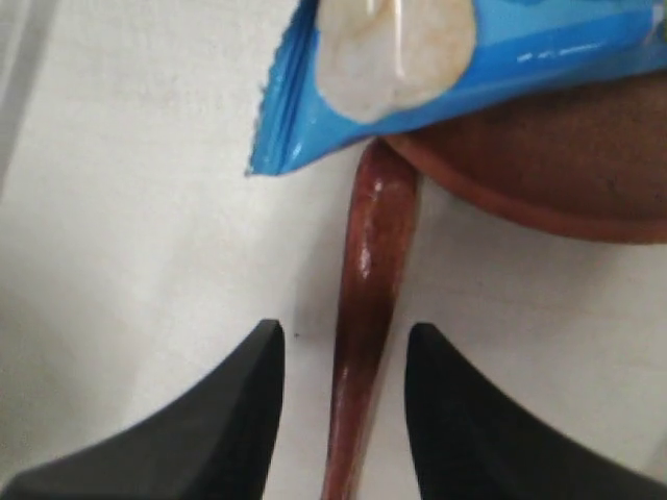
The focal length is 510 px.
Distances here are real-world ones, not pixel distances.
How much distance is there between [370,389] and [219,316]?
44 mm

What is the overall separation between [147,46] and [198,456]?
0.100m

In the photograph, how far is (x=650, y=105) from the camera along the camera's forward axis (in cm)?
10.8

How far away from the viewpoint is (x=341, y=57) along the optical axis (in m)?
0.076

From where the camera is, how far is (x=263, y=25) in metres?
0.122

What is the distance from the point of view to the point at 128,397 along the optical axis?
14.6 cm

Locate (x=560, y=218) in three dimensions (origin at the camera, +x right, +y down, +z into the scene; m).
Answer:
(0.046, -0.002, 0.105)

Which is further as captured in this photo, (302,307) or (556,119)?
(302,307)

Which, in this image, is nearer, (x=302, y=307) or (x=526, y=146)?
(x=526, y=146)

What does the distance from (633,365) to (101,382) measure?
0.463ft

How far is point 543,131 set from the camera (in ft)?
0.356

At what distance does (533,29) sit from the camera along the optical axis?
2.92 inches

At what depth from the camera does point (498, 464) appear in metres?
0.064

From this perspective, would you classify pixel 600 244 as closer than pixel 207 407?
No

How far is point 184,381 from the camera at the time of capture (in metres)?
0.144

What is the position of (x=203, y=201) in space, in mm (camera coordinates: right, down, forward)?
(-33, -7, 132)

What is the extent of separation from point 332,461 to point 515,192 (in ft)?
0.270

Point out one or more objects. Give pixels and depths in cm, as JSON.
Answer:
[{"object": "blue crisp packet", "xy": [563, 47], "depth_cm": 7.6}]
